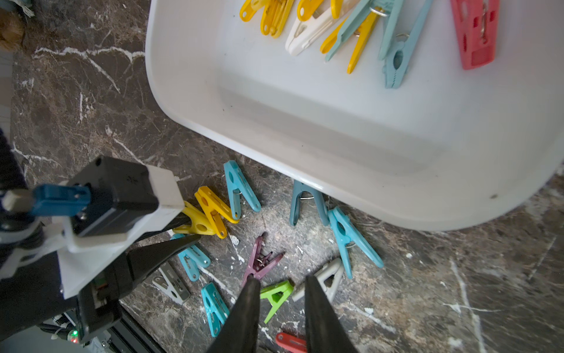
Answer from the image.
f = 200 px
Should a hand pushing the red clothespin at (476, 13) toward the gripper rest on its right side, camera's view?
[a] yes
[b] no
[a]
For someone opposite the camera, to bring the red clothespin at (476, 13) closer to the green clothespin at (277, 292), should I say move it to your left or right?
[a] left
[b] right
[b]
Which direction, left or right as seen in the image, should the green clothespin at (277, 292) be nudged to get it farther from the grey clothespin at (167, 282)?
[a] left
[b] right
[b]
Which direction in the camera image, left or right, would you advise sending the gripper so it ends up farther from the grey clothespin at (167, 282)?
[a] right
[b] left
[a]
Cutting a taut straight cable from the camera to each object, which object, the yellow clothespin at (214, 207) or the red clothespin at (476, 13), gets the shorter cable?
[a] the red clothespin
[b] the yellow clothespin
[a]
